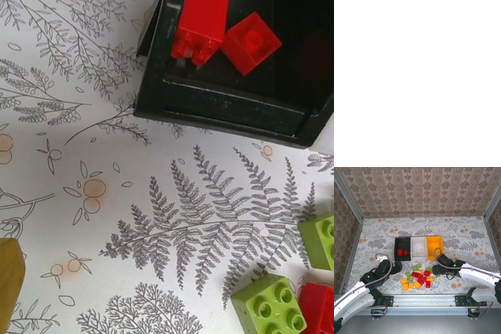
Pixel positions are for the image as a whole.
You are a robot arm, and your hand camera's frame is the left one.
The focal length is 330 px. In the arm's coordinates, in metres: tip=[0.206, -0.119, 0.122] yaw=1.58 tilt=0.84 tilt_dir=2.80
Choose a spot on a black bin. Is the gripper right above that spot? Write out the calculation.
Black bin: pixel (246, 107)
Spot straight below the gripper: (118, 246)
Gap right in the picture ≈ 0.066 m
Gap up in the picture ≈ 0.078 m
Picture right, in the arm's axes = (cos(yaw), sin(yaw)) = (cos(1.58), sin(1.58)) = (-0.009, 1.000)
Picture up, in the arm's axes = (-sin(yaw), cos(yaw)) = (-1.000, -0.009)
Move = gap right × picture right + gap up × picture up = 0.066 × (-0.009, 1.000) + 0.078 × (-1.000, -0.009) = (-0.079, 0.065) m
Target = tip + move = (0.206, -0.119) + (-0.079, 0.065) = (0.127, -0.054) m
Length of the move = √((-0.079)² + 0.065²) = 0.102 m
Lined up (within 0.02 m)? 0.102 ≥ 0.02, so no
